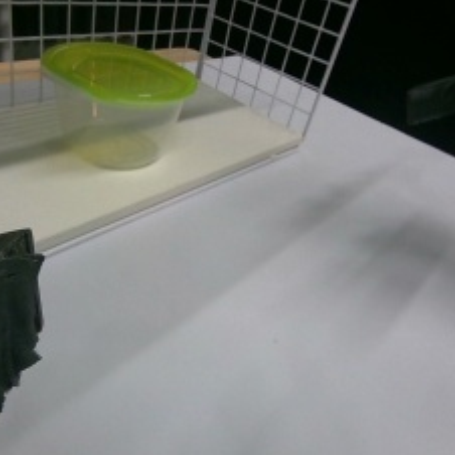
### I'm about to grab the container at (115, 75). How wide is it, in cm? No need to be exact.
9 cm

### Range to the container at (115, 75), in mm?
322 mm

